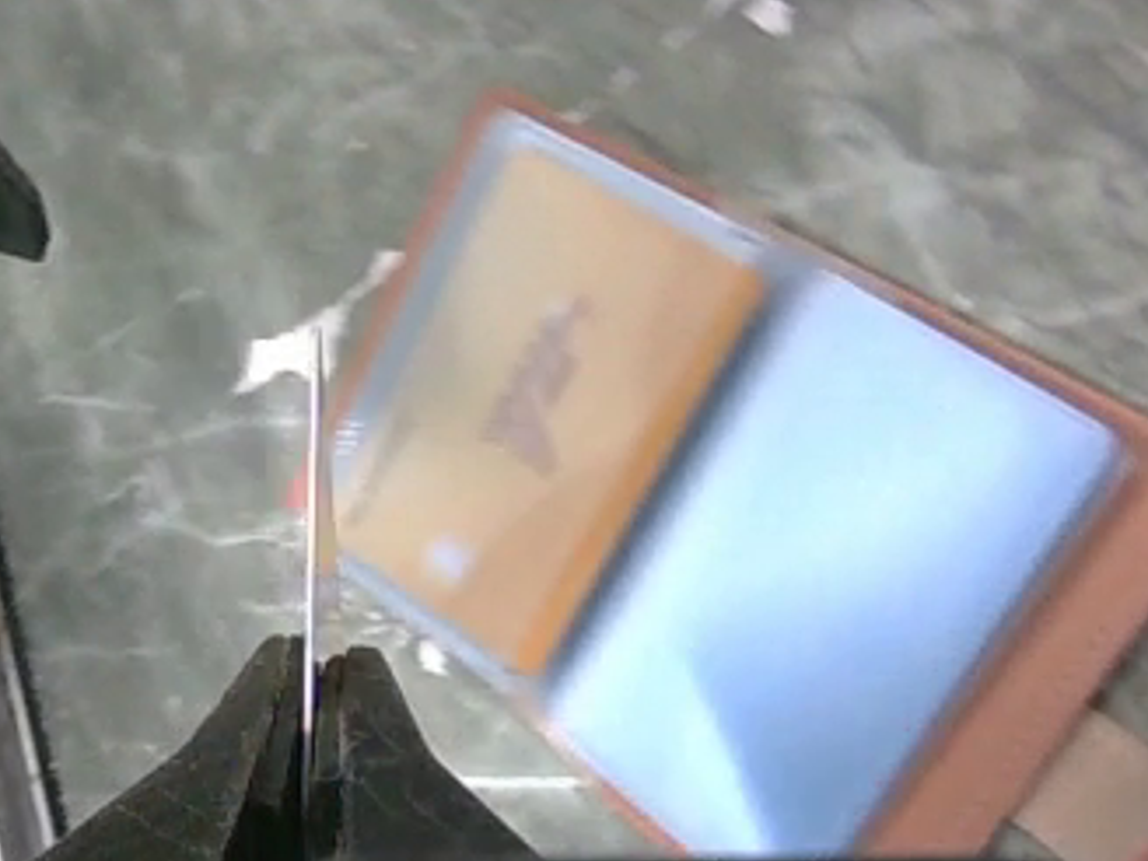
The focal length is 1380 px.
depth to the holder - 232 millimetres
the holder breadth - 101 millimetres
